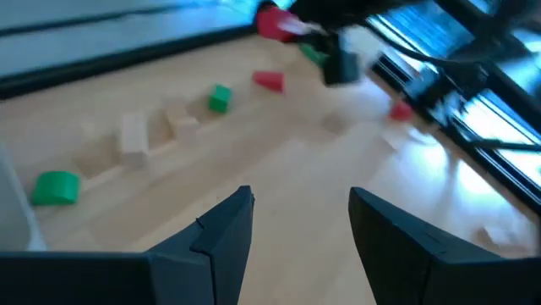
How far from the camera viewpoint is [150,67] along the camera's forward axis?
44.8 centimetres

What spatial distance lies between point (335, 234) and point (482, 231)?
0.333 metres

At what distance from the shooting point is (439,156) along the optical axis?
2.025ft

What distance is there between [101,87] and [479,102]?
0.758 metres

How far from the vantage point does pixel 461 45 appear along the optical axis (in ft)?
1.752

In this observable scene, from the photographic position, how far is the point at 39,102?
345 millimetres

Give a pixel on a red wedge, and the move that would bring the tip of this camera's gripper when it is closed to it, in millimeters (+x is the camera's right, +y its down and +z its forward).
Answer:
[269,80], offset (-18, -160, 409)

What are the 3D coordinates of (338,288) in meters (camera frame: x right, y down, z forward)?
(0.084, 0.171, 0.351)

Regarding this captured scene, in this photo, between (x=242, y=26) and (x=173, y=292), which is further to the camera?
(x=242, y=26)

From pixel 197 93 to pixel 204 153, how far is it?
0.120 metres

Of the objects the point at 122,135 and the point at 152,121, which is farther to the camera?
the point at 152,121

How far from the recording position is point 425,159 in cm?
58.7

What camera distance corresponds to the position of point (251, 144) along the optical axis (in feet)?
1.423

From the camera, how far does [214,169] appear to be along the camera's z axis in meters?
0.384

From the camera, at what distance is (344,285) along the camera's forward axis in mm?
357

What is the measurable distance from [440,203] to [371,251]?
0.531m

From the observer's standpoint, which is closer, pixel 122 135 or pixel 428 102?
pixel 122 135

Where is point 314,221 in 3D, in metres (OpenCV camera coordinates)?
(0.060, 0.095, 0.396)
